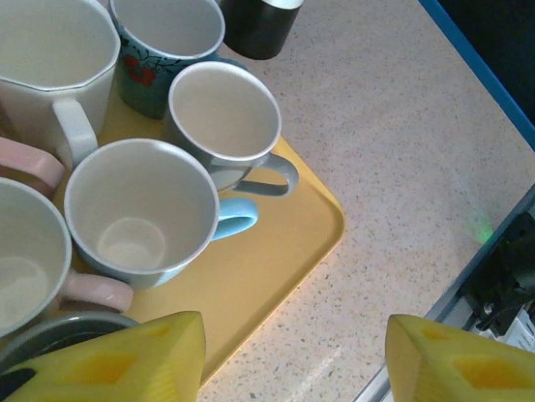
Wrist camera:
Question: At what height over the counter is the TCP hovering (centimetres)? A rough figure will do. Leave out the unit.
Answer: 22

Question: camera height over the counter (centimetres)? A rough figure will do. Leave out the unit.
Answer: 31

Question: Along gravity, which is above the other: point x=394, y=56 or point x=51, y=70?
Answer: point x=51, y=70

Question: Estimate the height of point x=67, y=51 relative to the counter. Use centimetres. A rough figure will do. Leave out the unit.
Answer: 9

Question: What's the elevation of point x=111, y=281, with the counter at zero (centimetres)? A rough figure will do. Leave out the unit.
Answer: 9

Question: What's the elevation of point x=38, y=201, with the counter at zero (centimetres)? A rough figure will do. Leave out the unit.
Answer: 10

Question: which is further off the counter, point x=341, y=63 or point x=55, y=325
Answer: point x=55, y=325

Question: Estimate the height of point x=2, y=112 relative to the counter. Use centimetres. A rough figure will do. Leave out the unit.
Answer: 8

